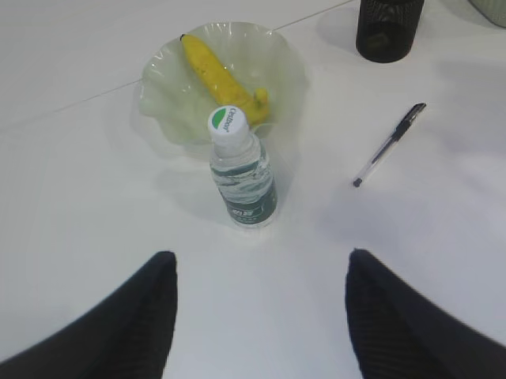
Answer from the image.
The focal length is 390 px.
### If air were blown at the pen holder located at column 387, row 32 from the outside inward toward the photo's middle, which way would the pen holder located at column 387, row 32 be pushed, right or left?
Left.

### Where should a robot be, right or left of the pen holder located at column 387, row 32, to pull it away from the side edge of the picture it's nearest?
Left.

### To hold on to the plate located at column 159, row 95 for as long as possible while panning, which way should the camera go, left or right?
Left.

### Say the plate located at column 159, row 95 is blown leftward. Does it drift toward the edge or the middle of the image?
The edge.

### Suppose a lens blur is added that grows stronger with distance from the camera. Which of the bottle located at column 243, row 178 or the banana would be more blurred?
The banana.

